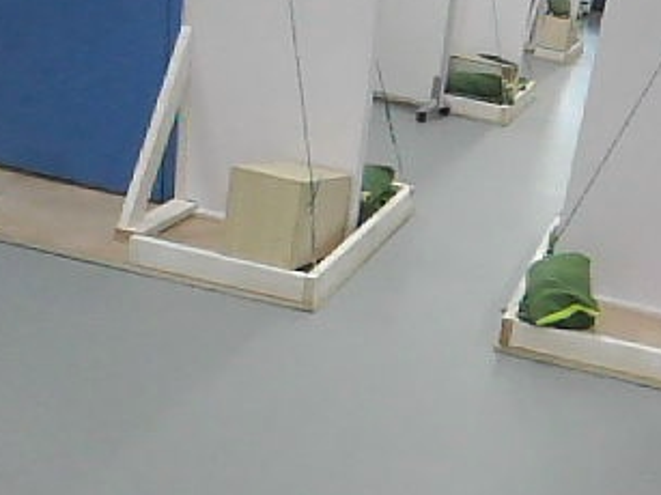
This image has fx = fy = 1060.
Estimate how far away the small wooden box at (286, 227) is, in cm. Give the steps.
True size ~ 29.2 cm
Endpoints: (282, 265), (293, 163)
Apparent size = sqrt((293 - 282)**2 + (265 - 163)**2) = 103 px
Distance = focal length * true size / apparent size = 1060 * 29.2 / 103 = 300.5 cm
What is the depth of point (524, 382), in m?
2.616
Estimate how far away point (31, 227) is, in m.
3.019
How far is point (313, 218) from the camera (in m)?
2.924
